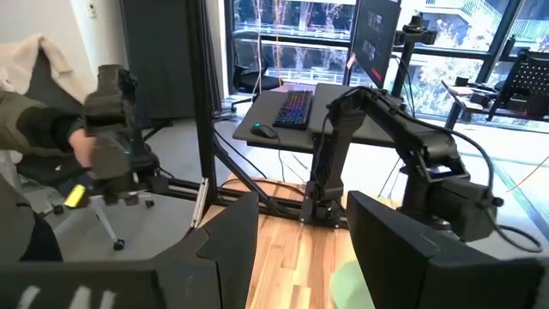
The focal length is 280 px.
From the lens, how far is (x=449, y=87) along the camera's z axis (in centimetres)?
269.4

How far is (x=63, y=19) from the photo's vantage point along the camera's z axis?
2.449m

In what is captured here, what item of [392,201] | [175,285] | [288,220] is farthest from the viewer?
[392,201]

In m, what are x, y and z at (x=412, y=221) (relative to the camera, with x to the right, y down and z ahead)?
(0.038, 0.019, 0.079)

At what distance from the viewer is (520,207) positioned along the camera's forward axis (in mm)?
2458

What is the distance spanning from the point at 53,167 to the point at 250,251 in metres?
1.908

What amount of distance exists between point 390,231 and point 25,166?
2041 millimetres

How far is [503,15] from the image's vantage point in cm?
346.5

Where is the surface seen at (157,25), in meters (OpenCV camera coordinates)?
(-1.315, -1.408, 2.988)

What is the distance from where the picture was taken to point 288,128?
1354 millimetres

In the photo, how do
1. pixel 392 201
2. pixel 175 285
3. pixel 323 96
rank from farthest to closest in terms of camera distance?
pixel 323 96
pixel 392 201
pixel 175 285

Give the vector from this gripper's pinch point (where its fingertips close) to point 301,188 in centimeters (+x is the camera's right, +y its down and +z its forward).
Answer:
(7.6, 10.6, 94.1)

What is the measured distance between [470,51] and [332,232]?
13.392ft

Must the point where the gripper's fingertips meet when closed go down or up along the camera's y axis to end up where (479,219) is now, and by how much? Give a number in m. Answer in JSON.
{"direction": "down", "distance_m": 0.075}

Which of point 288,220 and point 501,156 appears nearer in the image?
point 288,220

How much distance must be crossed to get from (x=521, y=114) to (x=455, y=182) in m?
2.329

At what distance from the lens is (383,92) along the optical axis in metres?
0.585

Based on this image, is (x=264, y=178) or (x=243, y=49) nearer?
(x=264, y=178)

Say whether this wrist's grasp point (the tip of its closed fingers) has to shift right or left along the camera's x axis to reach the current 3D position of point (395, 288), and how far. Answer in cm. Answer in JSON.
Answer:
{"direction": "right", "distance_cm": 1.9}

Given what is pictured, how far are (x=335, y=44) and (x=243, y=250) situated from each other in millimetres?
3885

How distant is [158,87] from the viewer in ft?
10.769

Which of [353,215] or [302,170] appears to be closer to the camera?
[353,215]

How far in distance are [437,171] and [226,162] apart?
0.579 m

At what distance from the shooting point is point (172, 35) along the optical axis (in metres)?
3.058

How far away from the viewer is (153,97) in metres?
3.330

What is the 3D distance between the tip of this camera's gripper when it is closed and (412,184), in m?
0.437

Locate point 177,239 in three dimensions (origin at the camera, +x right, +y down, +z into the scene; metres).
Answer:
(-0.700, 0.577, 1.909)
